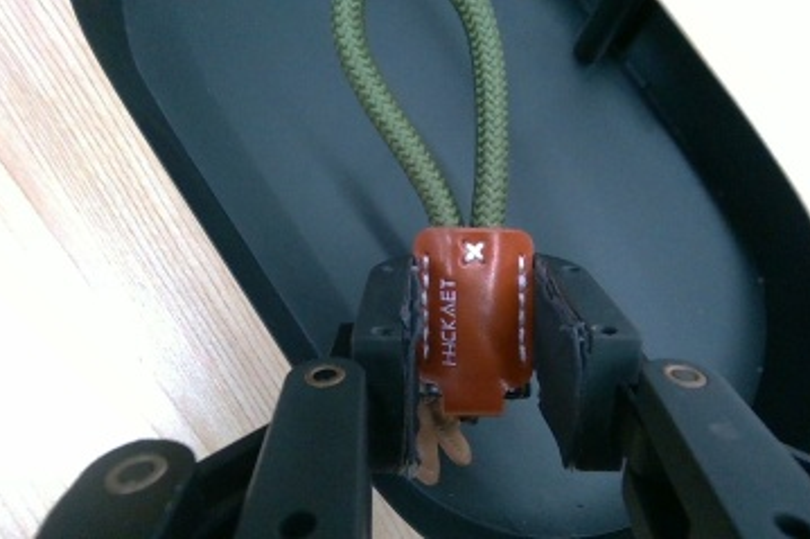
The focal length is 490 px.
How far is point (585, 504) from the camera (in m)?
0.164
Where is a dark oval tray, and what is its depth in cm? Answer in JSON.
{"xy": [653, 197], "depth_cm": 17.3}
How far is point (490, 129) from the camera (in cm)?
9.7
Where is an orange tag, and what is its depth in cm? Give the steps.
Position in the image: (474, 262)
Edge pixels: (472, 228), (472, 416)
Size in pixels = 416 - 228 = 188 px
Physical size: about 3.7 cm
Depth = focal length * physical size / size in pixels = 490 * 3.7 / 188 = 9.6 cm
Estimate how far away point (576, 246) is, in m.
0.172
